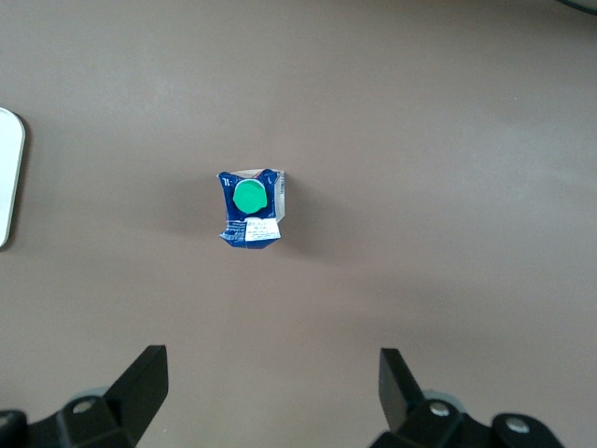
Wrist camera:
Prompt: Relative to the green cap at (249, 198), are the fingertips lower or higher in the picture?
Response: lower

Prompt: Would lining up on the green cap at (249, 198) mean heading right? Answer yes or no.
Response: no

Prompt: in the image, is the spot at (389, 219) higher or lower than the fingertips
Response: higher

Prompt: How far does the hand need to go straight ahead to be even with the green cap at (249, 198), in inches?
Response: about 8.1 inches

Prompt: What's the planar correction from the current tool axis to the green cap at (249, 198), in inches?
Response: left 1.5 inches; up 2.5 inches

